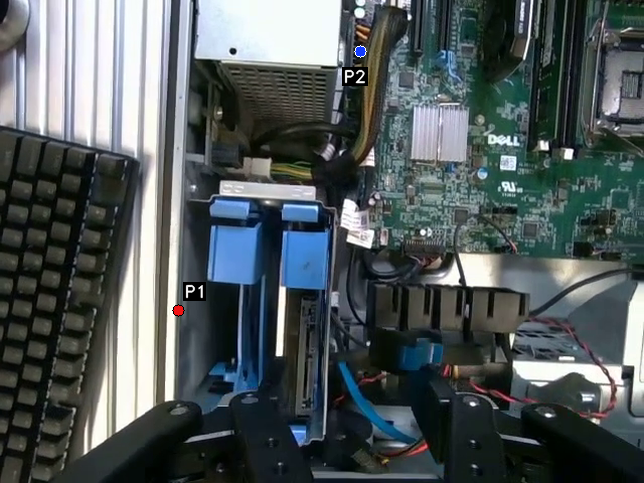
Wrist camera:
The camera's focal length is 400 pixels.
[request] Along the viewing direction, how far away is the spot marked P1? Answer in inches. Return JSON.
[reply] {"answer_in": 6.9}
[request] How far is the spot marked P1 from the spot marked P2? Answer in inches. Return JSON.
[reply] {"answer_in": 8.8}
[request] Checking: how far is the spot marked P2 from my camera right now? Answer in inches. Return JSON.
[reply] {"answer_in": 11.3}
